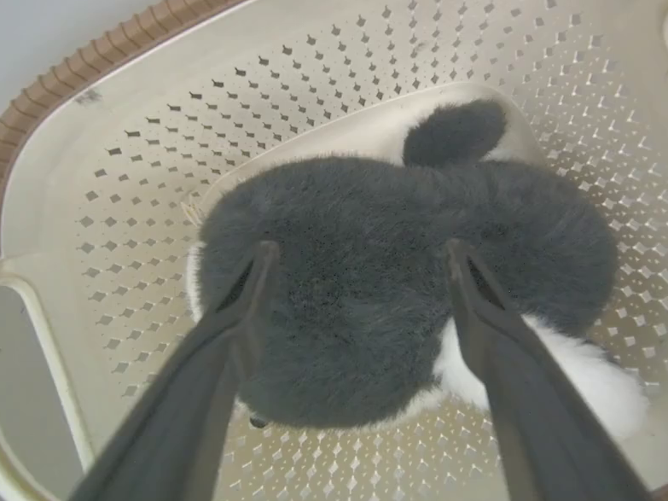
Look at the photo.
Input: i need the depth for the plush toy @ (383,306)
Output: about 7.0 inches
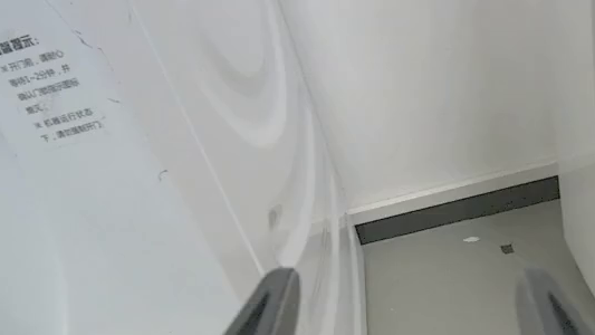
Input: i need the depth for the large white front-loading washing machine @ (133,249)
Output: about 12.1 inches
